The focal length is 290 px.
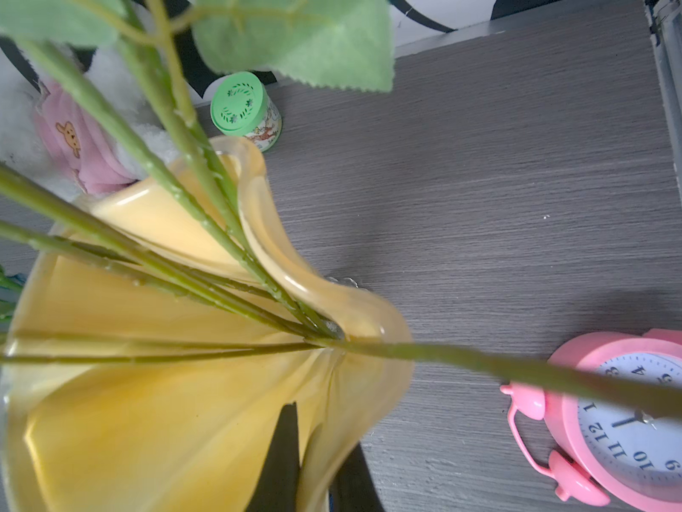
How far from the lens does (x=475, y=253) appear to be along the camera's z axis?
10.90 inches

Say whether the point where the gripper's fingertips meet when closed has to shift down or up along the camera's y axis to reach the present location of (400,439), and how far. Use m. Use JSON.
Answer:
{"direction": "down", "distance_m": 0.109}

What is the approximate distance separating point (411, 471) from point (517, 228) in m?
0.230

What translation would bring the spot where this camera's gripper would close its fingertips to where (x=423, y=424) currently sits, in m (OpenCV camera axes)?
(0.078, 0.093, 0.170)

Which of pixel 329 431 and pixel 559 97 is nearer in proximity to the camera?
pixel 329 431

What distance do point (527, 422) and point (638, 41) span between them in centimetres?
33.4

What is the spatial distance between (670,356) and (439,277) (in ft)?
0.512

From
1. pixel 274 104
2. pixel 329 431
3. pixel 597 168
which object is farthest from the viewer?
pixel 274 104

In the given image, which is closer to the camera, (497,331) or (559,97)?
(497,331)

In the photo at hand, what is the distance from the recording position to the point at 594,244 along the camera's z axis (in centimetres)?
25.3

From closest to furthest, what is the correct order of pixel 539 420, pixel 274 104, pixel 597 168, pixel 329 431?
pixel 329 431, pixel 539 420, pixel 597 168, pixel 274 104

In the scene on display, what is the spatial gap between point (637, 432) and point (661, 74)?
0.928 feet

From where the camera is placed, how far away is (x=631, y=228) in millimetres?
248

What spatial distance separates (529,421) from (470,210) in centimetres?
17.8

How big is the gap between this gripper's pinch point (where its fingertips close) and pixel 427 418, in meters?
0.208

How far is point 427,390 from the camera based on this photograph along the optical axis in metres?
0.269

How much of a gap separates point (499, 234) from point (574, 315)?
86 millimetres

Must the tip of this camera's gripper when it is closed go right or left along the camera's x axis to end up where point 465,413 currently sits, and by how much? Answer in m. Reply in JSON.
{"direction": "right", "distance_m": 0.113}

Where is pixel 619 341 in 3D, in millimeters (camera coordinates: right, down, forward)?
(192, 55, 203)

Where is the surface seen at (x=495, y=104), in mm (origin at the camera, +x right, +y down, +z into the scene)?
(157, -143, 297)

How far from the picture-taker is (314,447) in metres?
0.074

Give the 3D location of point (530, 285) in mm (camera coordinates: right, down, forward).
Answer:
(168, 25, 260)

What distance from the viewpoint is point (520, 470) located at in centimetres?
23.9

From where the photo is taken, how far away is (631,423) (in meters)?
0.205

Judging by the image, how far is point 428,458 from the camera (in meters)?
0.259

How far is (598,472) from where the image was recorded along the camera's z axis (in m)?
0.199
